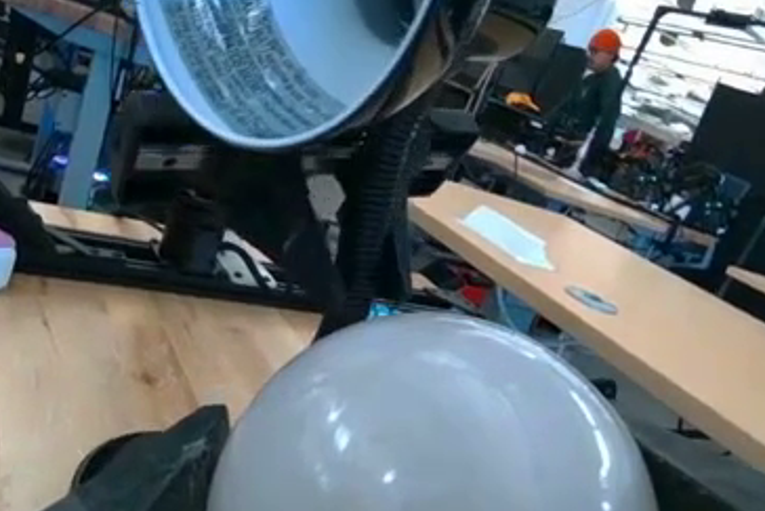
Input: How far ahead along the tool axis is the shade at (x=284, y=30) from the TCP?
Output: 17.4 centimetres.
Input: need to line up on the shade at (x=284, y=30), how much each way
Output: 3.3 centimetres left and 6.7 centimetres up.
